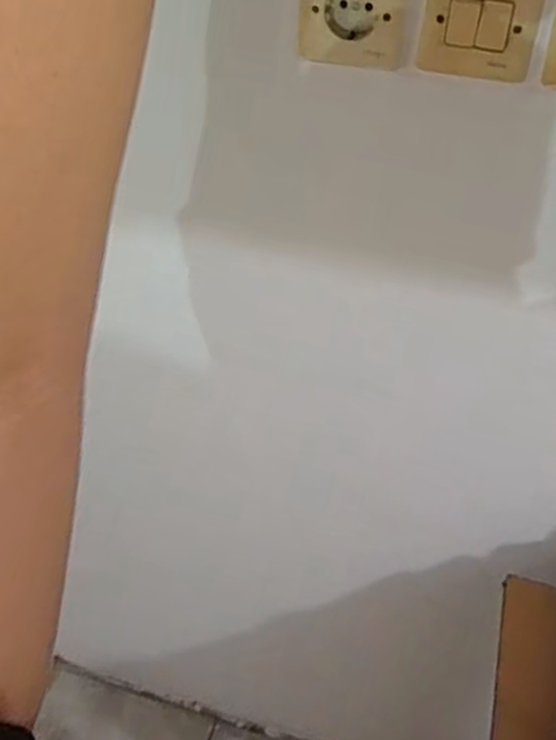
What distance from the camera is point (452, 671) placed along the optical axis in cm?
129.9

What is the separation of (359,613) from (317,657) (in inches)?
4.69

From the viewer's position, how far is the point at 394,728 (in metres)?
1.349

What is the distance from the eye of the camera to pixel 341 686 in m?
1.395

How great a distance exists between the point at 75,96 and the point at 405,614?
1.302m

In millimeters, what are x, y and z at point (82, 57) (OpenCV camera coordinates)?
(-45, -71, 162)

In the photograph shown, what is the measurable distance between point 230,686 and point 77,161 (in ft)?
4.647

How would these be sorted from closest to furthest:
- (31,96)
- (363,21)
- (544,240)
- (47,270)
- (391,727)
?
(31,96) < (47,270) < (363,21) < (544,240) < (391,727)

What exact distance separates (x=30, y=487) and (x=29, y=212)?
2.72 inches

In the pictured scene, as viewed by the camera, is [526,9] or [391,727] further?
[391,727]

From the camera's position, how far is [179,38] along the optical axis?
1.818 feet

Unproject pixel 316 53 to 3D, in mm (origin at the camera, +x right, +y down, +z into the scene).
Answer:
(29, -237, 527)

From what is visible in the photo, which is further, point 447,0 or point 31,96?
point 447,0

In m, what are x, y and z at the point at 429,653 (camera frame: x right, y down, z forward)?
(0.262, 0.485, 1.316)

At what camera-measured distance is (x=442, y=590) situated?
1.314 meters

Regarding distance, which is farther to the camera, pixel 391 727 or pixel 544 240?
pixel 391 727

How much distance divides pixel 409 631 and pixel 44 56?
4.339ft

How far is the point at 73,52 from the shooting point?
15.9cm

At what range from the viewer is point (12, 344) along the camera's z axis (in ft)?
0.575

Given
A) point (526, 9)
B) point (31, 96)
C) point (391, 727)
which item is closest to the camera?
point (31, 96)

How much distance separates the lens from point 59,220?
0.173m

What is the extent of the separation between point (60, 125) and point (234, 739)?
1.437 metres

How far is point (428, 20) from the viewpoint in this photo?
487mm
